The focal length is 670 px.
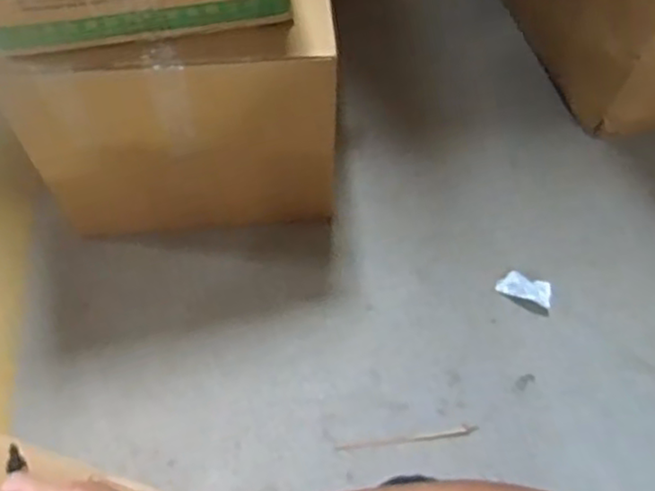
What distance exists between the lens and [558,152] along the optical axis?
3.984 feet

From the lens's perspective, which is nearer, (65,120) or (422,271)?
(65,120)

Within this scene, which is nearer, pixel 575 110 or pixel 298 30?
pixel 298 30

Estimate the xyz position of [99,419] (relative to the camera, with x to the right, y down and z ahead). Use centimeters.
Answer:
(-32.9, 25.1, 99.3)

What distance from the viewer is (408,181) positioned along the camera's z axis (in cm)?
121.0

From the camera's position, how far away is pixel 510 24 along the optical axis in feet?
4.431

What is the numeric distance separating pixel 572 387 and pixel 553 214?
11.94 inches

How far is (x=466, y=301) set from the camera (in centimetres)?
110.5

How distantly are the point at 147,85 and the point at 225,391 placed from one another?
1.533 feet

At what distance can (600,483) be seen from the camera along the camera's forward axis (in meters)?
0.957

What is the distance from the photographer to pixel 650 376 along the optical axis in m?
1.032

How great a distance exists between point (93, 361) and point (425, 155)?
0.668m

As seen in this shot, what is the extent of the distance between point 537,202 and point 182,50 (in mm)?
677

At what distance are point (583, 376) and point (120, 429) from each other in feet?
2.290

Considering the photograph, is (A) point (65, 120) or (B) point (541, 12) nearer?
(A) point (65, 120)

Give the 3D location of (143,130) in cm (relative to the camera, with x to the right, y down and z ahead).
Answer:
(-25.1, -15.8, 91.5)

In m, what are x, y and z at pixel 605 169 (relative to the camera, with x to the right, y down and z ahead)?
(0.501, -0.137, 1.198)

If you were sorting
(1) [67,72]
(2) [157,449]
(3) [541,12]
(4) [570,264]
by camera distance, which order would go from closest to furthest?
(1) [67,72], (2) [157,449], (4) [570,264], (3) [541,12]

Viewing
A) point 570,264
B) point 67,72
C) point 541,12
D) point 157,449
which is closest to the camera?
point 67,72

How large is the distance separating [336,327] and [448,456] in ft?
0.837

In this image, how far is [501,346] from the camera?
3.493ft

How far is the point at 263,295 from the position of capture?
1116mm

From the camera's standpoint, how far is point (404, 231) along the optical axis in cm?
116.5
